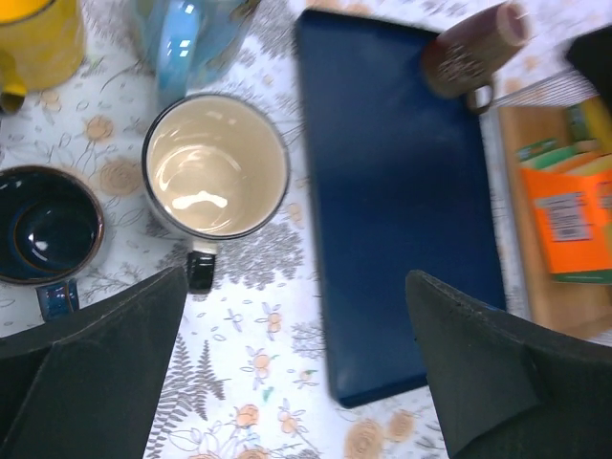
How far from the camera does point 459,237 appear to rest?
0.40 metres

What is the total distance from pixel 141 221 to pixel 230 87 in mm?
136

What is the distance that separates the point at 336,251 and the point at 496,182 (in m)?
0.22

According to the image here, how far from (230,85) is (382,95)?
0.506ft

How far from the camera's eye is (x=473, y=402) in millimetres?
93

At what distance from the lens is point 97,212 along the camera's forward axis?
0.663 feet

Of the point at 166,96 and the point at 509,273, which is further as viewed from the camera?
the point at 509,273

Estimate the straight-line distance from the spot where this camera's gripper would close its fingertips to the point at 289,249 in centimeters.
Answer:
17.8

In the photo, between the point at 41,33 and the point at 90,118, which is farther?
the point at 90,118

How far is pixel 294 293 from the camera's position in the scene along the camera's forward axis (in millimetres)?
326

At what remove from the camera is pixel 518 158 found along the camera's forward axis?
0.43m

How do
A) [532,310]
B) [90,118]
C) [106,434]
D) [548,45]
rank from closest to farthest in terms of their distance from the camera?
[106,434] → [90,118] → [532,310] → [548,45]

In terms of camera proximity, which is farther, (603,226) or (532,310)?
(532,310)

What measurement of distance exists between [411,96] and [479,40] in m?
0.08

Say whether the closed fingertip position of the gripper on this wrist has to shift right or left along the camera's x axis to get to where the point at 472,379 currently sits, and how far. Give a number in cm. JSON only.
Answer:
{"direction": "right", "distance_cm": 4.5}

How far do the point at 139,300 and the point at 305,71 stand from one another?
29.6 cm

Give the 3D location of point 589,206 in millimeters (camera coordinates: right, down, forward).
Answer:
(291, -27, 370)

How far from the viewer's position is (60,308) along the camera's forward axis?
201 mm

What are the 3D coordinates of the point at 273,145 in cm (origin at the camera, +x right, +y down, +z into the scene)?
(-1.6, -5.5, 23.9)

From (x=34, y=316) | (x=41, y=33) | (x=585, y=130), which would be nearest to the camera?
(x=41, y=33)

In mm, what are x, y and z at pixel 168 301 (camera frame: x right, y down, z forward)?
(-46, 24, 133)

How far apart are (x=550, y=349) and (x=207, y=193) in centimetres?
25.1

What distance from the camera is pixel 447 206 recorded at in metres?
0.40

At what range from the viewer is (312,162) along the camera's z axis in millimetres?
336

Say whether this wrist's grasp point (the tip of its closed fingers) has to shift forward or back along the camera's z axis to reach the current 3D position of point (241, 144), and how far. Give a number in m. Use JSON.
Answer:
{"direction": "forward", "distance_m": 0.109}

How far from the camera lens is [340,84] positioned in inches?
14.18

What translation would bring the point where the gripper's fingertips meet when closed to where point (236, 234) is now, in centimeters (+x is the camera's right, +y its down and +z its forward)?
(-3.5, -1.7, 7.4)
